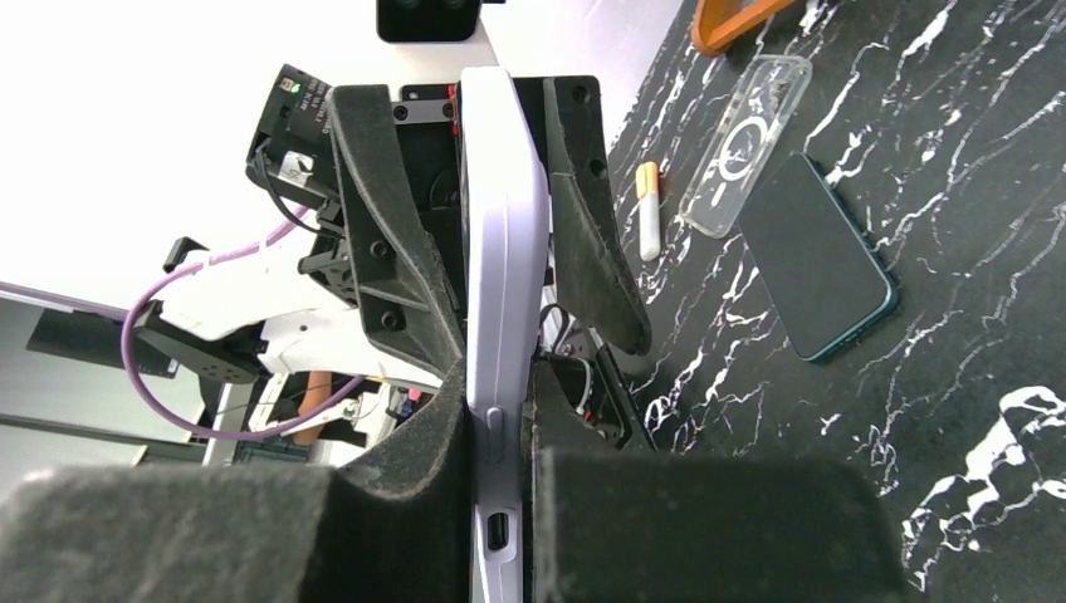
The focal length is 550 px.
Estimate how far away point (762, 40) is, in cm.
48.1
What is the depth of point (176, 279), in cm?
44.2
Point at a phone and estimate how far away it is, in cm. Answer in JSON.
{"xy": [827, 282], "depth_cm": 33.7}
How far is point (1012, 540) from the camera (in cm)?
22.5
